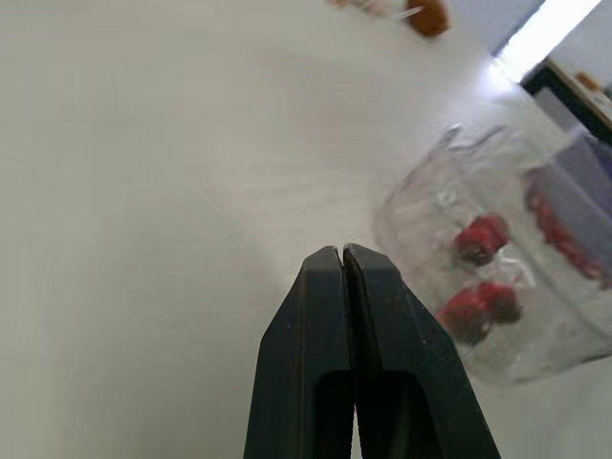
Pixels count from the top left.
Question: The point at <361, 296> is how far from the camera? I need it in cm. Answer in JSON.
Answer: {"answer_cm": 7.0}

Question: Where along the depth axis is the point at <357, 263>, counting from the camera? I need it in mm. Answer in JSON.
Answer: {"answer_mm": 79}

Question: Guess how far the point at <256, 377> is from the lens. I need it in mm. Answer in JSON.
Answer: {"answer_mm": 62}

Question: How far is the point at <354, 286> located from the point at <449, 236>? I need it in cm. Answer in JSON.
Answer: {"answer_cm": 23.1}

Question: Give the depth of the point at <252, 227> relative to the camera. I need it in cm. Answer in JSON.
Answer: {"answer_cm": 19.3}

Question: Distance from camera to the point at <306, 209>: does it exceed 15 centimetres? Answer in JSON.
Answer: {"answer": true}

